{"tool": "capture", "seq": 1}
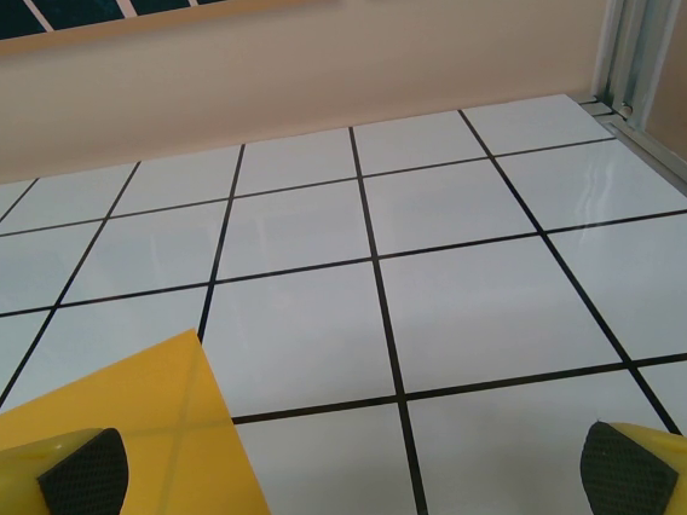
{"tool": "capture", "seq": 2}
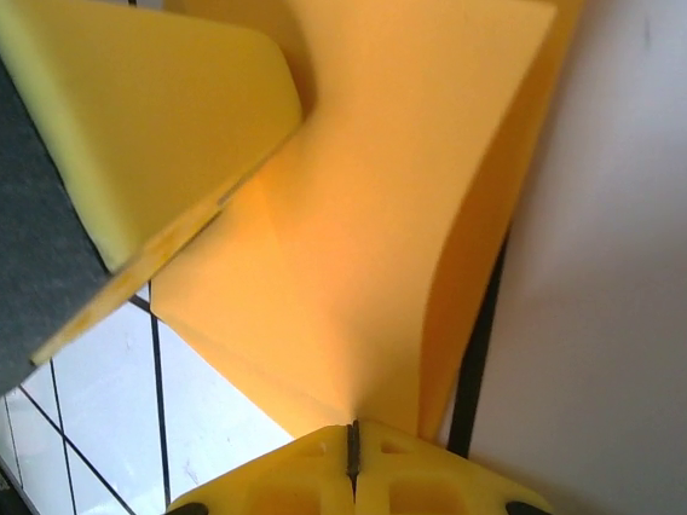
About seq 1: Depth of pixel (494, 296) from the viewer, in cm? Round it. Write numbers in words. twenty-five centimetres
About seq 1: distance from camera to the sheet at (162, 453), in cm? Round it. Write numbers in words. twenty centimetres
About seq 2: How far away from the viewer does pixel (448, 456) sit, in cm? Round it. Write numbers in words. seven centimetres
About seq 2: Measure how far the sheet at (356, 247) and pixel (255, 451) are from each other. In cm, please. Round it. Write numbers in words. seven centimetres
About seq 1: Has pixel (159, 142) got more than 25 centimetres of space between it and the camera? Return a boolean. true
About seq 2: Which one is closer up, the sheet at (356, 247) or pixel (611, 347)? pixel (611, 347)
